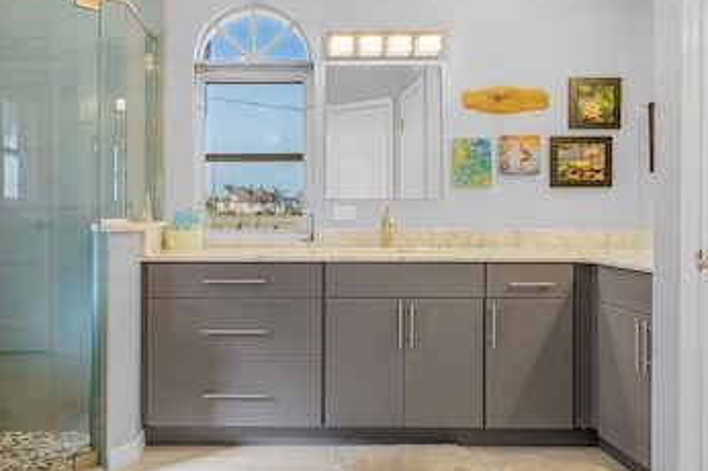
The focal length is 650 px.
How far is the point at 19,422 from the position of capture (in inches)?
104

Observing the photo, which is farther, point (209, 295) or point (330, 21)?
point (330, 21)

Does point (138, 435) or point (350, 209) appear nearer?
point (138, 435)

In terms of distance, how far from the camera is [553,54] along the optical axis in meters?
3.59

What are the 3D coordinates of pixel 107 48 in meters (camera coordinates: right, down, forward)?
(-1.11, -0.84, 2.75)

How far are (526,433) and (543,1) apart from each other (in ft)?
7.28

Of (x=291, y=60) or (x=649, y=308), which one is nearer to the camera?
(x=649, y=308)

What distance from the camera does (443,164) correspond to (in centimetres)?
357

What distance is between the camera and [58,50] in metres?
2.52

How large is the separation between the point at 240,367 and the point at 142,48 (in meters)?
1.66

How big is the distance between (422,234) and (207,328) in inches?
50.9

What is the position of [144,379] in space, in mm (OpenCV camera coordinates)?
(-960, 654, 2891)

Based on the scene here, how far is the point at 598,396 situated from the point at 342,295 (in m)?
1.21

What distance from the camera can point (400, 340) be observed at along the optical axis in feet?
9.93

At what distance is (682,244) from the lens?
1989 millimetres

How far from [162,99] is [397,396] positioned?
1933mm

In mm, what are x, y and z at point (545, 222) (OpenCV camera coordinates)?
(1008, -81, 3641)

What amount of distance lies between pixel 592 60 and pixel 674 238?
186 centimetres

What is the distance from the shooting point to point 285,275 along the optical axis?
9.72 feet

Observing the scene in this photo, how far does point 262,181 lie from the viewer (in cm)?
352

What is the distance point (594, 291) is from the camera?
3097 millimetres
